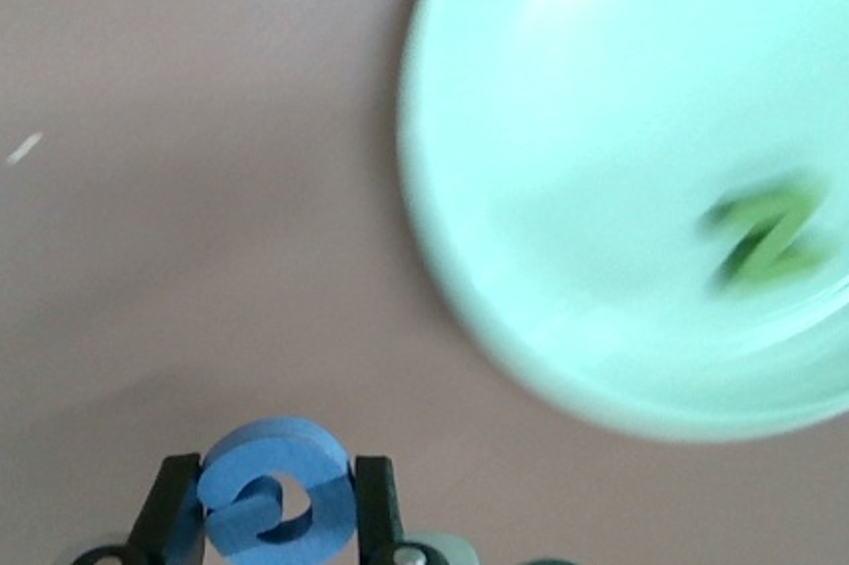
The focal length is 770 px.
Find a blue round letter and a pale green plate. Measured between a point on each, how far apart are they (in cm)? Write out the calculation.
Blue round letter: at (273, 496), depth: about 14.9 cm
Pale green plate: at (623, 136), depth: about 23.2 cm
Difference in the image plane: about 12.7 cm
Depth difference = 23.2 - 14.9 = 8.3 cm
Straight-line distance = sqrt(difference in the image plane^2 + depth difference^2) = sqrt(12.7^2 + 8.3^2) = 15.2 cm
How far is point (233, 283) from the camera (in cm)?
23.8
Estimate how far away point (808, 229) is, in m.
0.241
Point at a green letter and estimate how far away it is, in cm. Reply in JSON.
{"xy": [768, 233], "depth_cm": 23.7}
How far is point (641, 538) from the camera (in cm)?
26.7
